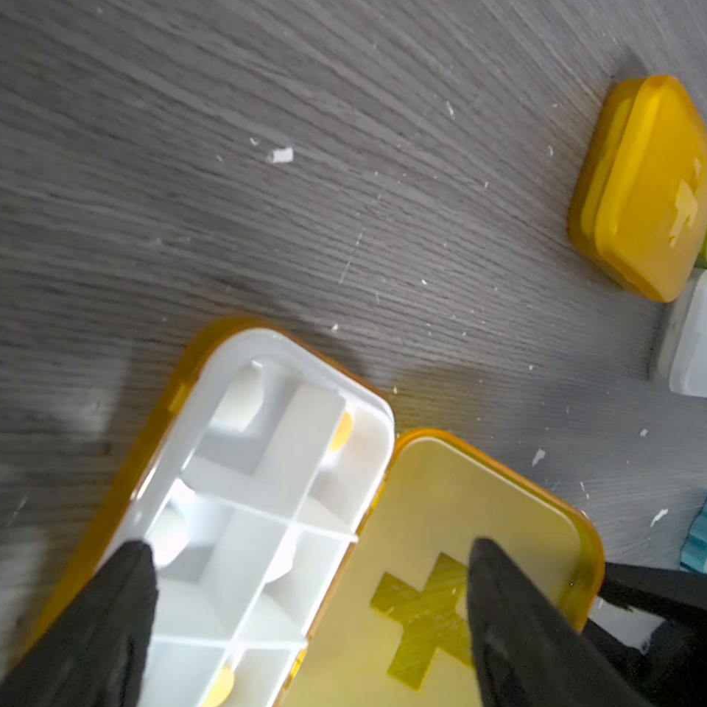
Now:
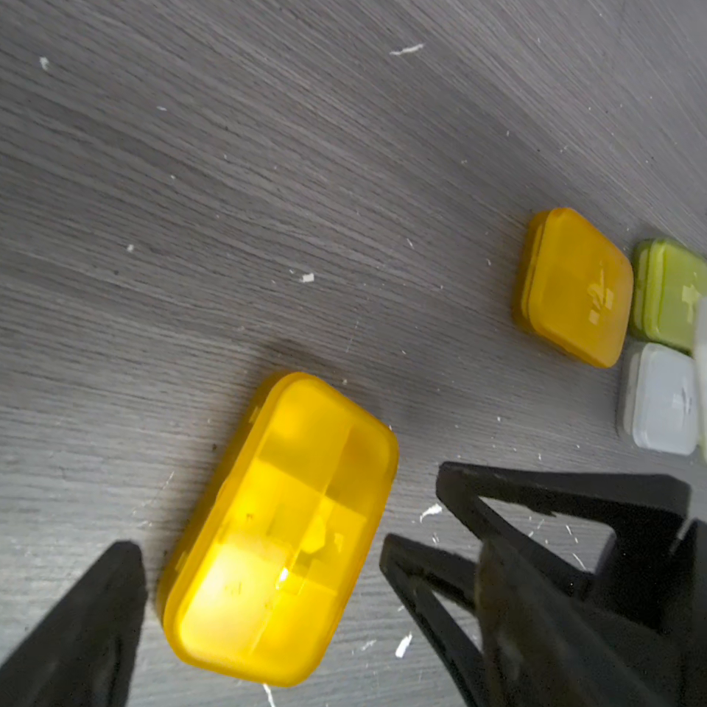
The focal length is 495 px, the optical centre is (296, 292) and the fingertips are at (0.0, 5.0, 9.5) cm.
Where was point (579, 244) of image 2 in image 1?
[673, 135]
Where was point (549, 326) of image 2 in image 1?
[618, 251]
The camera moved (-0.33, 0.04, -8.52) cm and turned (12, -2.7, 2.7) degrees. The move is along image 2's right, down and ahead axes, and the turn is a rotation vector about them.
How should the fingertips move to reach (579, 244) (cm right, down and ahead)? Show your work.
Match in image 1: (673, 135)
Lens distortion: small
With the camera's turn undone = (673, 135) rotated by (-12, 2.7, -2.7) degrees = (687, 222)
Parallax in x = 687 - 579 = 108 px
Pixels from centre = 687 - 296 = 391 px
Depth = (focal length × move right - pixels from centre × move ahead) / parallax = (495 × (-0.33) - 391 × (-8.52)) / 108 = (-163.35 - (-3331.32)) / 108 = 3167.97 / 108 = 29.3 cm
Right of the camera ≈ 16.7 cm
Down from the camera ≈ -2.7 cm
Offset = (right, down, depth) - fingertips = (16.7, -2.7, 29.3) - (0.0, 5.0, 9.5) = (16.7, -7.7, 19.8) cm
Between the fingers? no
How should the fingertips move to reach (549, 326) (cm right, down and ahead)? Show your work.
Match in image 1: (618, 251)
Lens distortion: small
With the camera's turn undone = (618, 251) rotated by (-12, 2.7, -2.7) degrees = (653, 339)
Parallax in x = 653 - 549 = 104 px
Pixels from centre = 653 - 296 = 357 px
Depth = (focal length × move right - pixels from centre × move ahead) / parallax = (495 × (-0.33) - 357 × (-8.52)) / 104 = (-163.35 - (-3041.64)) / 104 = 2878.29 / 104 = 27.7 cm
Right of the camera = (x - centre x) × depth / focal length = (549 - 296) × 27.7 / 495 = 14.2 cm
Down from the camera = (y - centre y) × depth / focal length = (326 - 292) × 27.7 / 495 = 1.9 cm
Offset = (right, down, depth) - fingertips = (14.2, 1.9, 27.7) - (0.0, 5.0, 9.5) = (14.2, -3.1, 18.2) cm
Between the fingers? no
